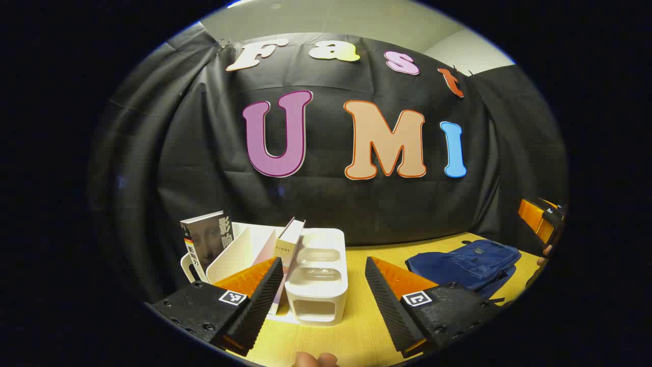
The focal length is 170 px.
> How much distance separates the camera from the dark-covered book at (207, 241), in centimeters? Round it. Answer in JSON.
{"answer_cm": 27}
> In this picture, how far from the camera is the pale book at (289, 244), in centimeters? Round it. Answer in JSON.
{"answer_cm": 23}
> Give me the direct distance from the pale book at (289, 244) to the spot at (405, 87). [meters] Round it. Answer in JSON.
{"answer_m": 0.78}
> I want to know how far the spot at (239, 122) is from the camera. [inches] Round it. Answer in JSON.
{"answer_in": 20}
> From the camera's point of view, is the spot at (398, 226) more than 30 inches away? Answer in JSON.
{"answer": false}
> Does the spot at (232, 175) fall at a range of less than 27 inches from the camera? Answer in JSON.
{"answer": true}
